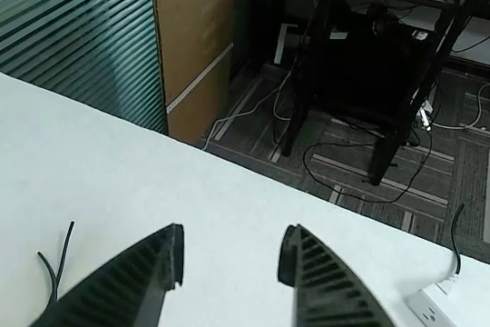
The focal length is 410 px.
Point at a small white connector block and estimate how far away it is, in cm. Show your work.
Location: (430, 303)
Edges: (423, 324), (454, 306)
Size in pixels = √((454 - 423)² + (324 - 306)²) = 36 px
Actual size ≈ 3.3 cm
Depth = focal length · actual size / size in pixels = 410 · 3.3 / 36 = 37.6 cm
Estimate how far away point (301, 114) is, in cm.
144.9
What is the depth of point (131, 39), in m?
1.063
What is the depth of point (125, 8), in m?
1.002
